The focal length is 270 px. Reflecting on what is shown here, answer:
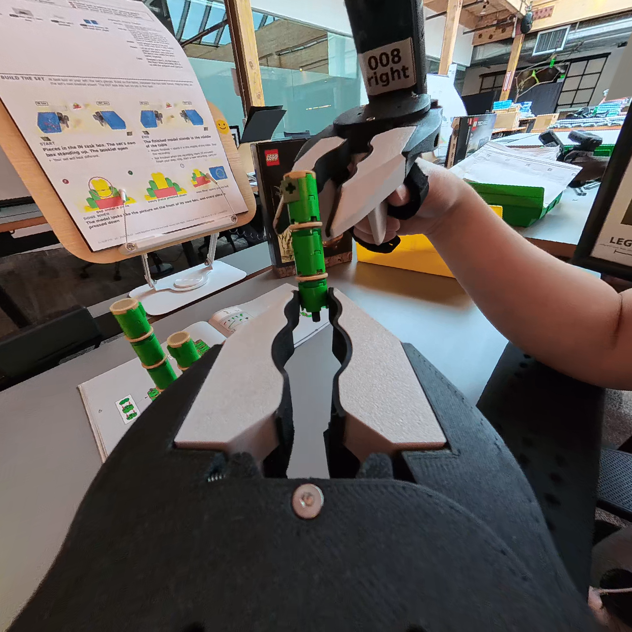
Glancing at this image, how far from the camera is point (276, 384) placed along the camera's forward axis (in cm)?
7.9

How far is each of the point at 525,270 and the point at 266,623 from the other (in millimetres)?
333

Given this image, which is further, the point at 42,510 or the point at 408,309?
the point at 408,309

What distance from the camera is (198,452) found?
6.3 centimetres

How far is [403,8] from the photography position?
0.544 feet

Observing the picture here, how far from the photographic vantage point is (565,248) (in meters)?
0.62

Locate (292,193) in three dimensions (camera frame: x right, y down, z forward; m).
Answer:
(-0.012, -0.059, 0.128)

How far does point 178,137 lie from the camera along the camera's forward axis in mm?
473

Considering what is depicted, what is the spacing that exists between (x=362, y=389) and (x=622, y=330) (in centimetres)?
34.0

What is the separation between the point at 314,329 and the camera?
0.45 m

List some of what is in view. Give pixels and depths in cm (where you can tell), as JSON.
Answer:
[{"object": "lego box", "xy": [273, 191]}, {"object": "stand", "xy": [232, 174], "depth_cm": 53.9}]

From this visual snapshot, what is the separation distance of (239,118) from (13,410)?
14.819ft

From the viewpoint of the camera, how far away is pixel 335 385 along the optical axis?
8.0 cm

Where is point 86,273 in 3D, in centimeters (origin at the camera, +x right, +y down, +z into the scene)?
(-218.1, -40.9, 252.2)

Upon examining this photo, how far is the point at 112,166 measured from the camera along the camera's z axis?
417 millimetres

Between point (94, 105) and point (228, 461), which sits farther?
point (94, 105)

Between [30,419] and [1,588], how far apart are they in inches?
7.50

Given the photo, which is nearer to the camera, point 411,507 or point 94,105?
point 411,507
